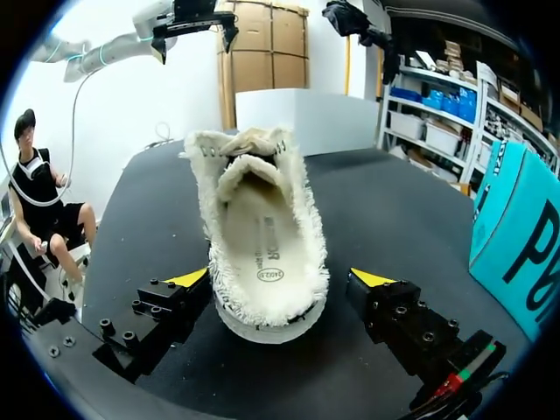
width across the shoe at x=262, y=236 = 7.1 centimeters
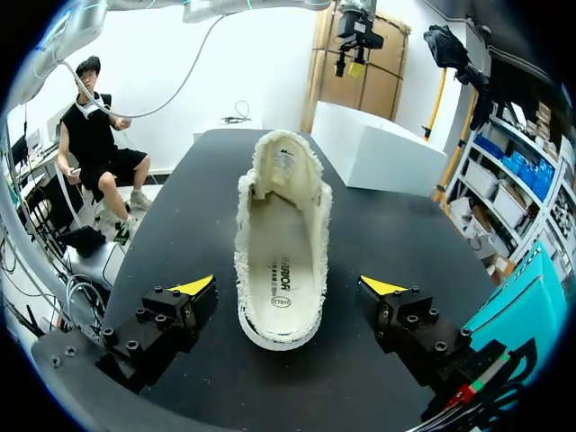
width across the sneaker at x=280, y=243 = 7.9 centimeters
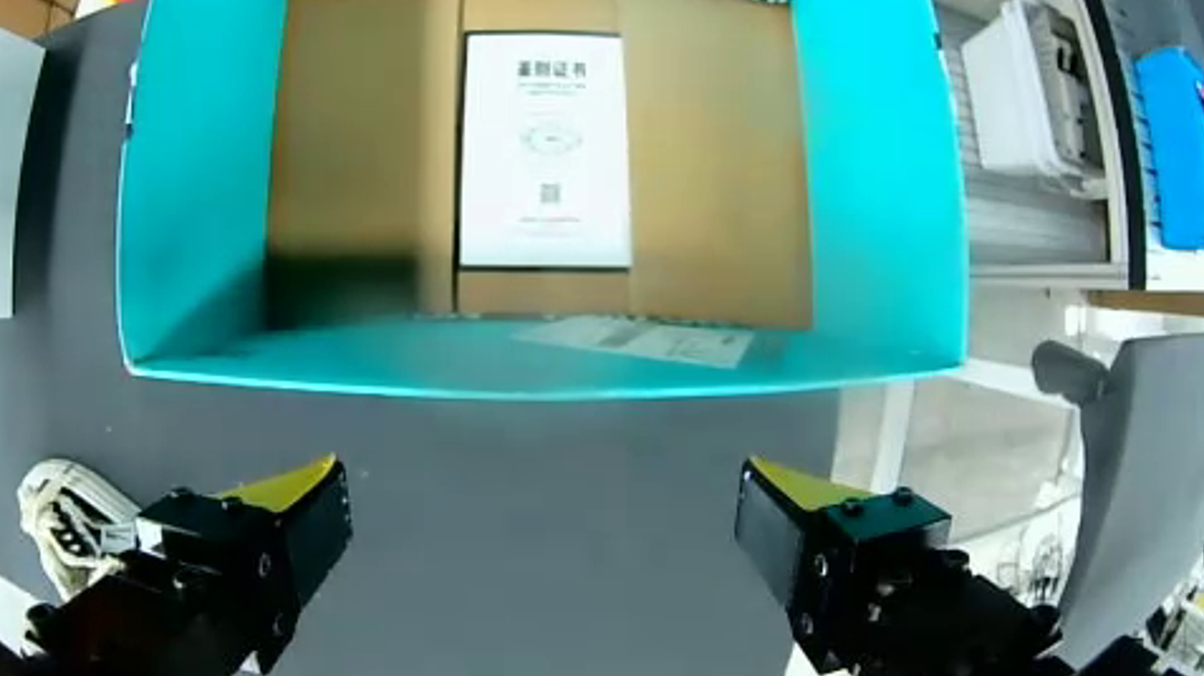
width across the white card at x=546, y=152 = 10.9 centimeters
